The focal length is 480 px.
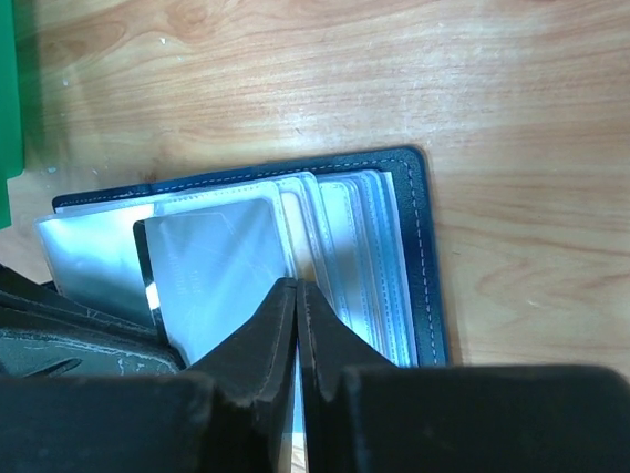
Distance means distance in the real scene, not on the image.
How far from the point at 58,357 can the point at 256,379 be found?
0.403 ft

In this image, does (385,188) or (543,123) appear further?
(385,188)

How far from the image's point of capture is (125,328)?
172mm

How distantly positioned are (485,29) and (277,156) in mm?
74

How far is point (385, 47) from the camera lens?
124 mm

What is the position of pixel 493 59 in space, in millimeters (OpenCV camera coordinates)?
(42, -42, 112)

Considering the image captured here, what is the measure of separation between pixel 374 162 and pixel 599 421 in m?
0.111

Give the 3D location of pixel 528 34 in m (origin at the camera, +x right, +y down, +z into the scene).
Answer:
(0.048, -0.045, 0.107)

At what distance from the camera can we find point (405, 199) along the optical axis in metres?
0.135

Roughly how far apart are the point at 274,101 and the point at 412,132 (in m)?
0.047

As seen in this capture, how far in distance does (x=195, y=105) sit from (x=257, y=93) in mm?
29

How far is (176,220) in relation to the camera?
165mm

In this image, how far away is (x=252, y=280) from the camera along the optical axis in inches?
6.30

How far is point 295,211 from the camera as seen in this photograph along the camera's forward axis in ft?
0.478

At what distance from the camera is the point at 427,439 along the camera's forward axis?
0.031m

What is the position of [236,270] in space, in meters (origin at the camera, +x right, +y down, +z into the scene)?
(-0.027, 0.012, 0.161)

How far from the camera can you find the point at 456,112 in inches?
4.78

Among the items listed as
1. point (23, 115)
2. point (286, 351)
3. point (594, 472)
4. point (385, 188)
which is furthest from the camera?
point (23, 115)

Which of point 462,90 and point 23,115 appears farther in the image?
point 23,115

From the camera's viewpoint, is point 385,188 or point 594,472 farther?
point 385,188

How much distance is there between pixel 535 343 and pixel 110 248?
148 mm

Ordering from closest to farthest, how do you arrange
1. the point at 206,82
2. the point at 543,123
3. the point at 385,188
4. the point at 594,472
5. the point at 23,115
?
the point at 594,472 → the point at 543,123 → the point at 385,188 → the point at 206,82 → the point at 23,115

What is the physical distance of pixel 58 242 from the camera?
0.617ft
